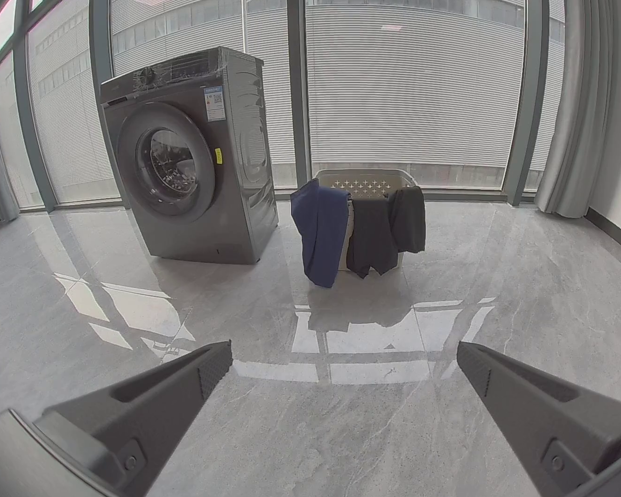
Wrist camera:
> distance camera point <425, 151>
approximately 54.9 in
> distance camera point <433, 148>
approximately 54.1 in
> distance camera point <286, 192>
approximately 63.9 in
